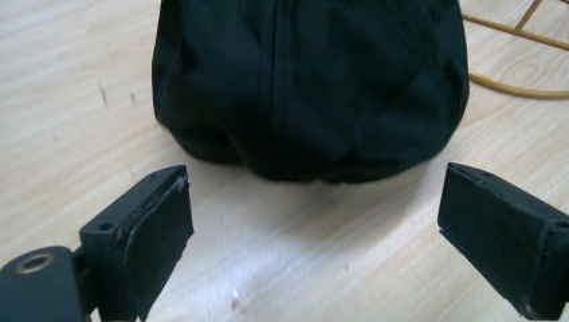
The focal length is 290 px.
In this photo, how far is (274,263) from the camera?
0.17m

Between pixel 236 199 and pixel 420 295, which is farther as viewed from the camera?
pixel 236 199

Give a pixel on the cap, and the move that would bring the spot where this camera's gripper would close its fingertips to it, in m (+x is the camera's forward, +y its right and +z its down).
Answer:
(309, 81), offset (0.001, 0.000, -0.039)

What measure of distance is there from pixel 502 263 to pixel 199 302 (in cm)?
14.1

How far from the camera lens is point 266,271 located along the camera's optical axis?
16.3 centimetres

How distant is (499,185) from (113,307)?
9.9 centimetres

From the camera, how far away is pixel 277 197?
187mm

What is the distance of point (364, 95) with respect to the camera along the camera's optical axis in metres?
0.12

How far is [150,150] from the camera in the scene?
0.21 meters

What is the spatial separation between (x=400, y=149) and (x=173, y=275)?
5.49 inches

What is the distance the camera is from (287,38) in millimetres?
113

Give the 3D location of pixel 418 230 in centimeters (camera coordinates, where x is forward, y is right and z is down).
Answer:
(17.0, 7.8, 4.0)

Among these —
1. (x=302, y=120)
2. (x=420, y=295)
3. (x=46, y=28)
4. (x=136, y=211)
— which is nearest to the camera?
(x=136, y=211)

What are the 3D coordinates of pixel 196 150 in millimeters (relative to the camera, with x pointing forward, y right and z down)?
(187, -56, -7)

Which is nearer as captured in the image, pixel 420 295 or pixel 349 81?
pixel 349 81

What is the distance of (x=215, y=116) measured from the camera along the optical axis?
116mm

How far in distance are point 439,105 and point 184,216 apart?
119mm

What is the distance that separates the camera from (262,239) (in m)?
0.17
